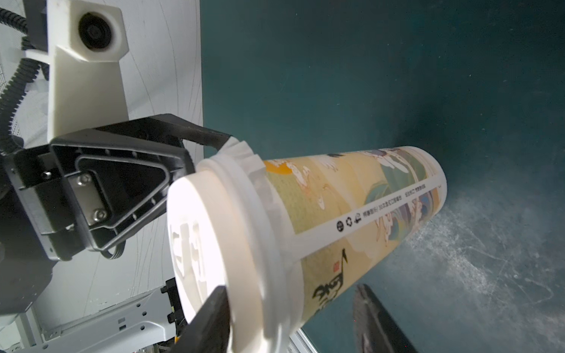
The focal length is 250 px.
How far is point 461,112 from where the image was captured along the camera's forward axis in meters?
0.182

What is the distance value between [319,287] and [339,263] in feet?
0.044

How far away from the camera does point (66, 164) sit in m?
0.136

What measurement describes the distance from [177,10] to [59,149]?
1.697 ft

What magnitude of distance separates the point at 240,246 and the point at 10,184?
0.162 m

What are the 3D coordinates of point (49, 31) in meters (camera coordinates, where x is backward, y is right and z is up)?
(-0.136, -0.130, 0.075)

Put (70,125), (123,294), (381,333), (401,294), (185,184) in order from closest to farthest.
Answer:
(381,333), (185,184), (70,125), (401,294), (123,294)

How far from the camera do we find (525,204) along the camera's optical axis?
0.163m

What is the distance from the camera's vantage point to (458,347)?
0.690 feet

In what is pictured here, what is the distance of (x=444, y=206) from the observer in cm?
20.2

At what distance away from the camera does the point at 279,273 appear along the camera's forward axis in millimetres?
89

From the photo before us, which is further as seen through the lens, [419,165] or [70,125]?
[419,165]

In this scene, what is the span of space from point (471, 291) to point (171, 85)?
0.624 metres

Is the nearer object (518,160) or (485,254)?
(518,160)

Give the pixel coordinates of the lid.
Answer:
(199, 234)

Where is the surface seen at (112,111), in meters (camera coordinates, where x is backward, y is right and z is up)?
(-0.154, -0.105, 0.038)

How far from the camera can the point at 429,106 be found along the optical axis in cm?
19.9

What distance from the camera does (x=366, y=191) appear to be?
0.130m
